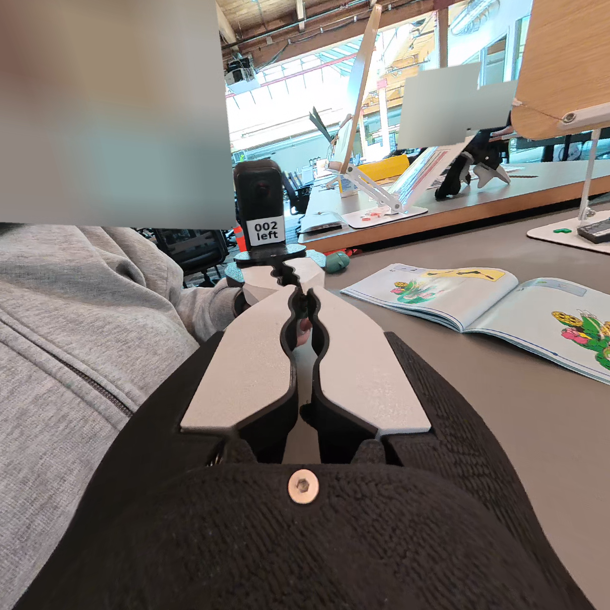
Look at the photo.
> Could you estimate how much farther the surface at x=179, y=292 is from the camera than the surface at x=97, y=350 in centimeters? Reply in plain English.
Compared with the surface at x=97, y=350, the surface at x=179, y=292 is farther from the lens by 21.3 cm.
> What is the depth value of the surface at x=434, y=455 in centimeters? Reply in plain English.
The scene depth at the surface at x=434, y=455 is 5.9 cm.
> how far away is the surface at x=27, y=517 from the camera in this shot
[centimeters] Reply in plain English.
The distance from the camera to the surface at x=27, y=517 is 9.9 cm.
> Need to know how much deeper the surface at x=374, y=192 is than the surface at x=550, y=355. [centimeters] Reply in plain English.
The depth of the surface at x=374, y=192 exceeds that of the surface at x=550, y=355 by 35.6 cm.
> In this picture, how far from the camera is the surface at x=105, y=384 in centimeters? Reply in plain English.
The scene depth at the surface at x=105, y=384 is 14.3 cm.
